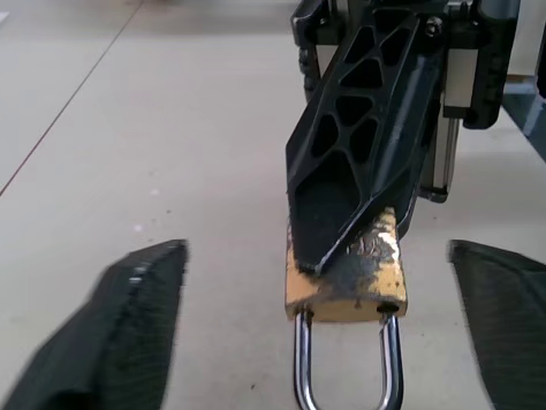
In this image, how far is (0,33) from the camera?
52.5 cm

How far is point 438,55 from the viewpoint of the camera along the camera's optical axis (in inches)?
4.58

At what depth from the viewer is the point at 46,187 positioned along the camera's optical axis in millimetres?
305

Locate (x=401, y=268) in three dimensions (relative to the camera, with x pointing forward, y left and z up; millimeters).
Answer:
(85, -24, -12)

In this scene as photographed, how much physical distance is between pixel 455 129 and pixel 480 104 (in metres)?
0.013

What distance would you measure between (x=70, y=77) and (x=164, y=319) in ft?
1.370

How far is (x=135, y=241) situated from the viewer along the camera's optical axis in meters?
0.266

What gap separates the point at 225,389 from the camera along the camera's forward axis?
0.637 ft

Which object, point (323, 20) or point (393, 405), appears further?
point (323, 20)

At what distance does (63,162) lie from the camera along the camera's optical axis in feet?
1.072

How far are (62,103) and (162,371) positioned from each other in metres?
0.375

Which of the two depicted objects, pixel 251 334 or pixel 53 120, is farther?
pixel 53 120

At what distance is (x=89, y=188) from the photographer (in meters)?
0.304

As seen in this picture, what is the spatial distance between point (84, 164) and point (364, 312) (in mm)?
289

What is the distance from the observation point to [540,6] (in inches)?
5.16

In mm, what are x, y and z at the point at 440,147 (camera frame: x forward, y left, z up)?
(142, -53, 18)

